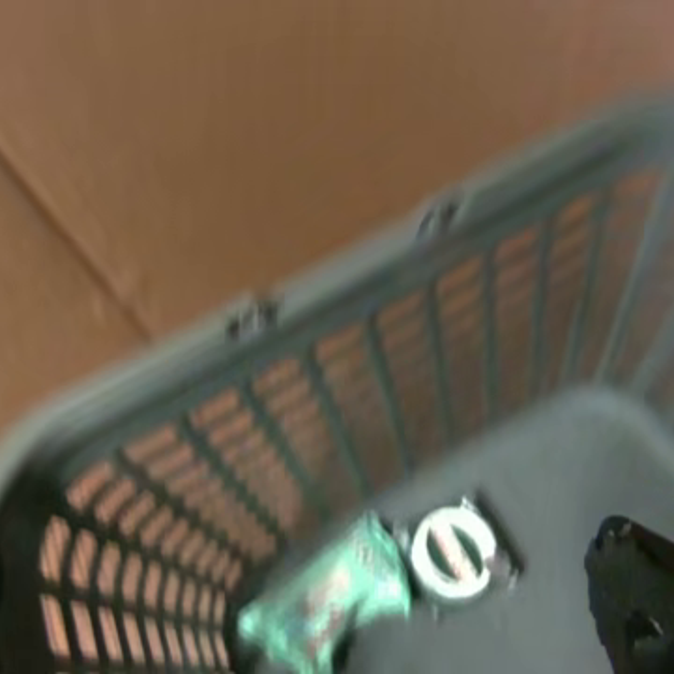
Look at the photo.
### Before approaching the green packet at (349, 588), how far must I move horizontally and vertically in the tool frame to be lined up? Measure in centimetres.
right: 4.2 cm, down: 26.5 cm

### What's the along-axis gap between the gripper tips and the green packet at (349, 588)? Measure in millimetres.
228 mm

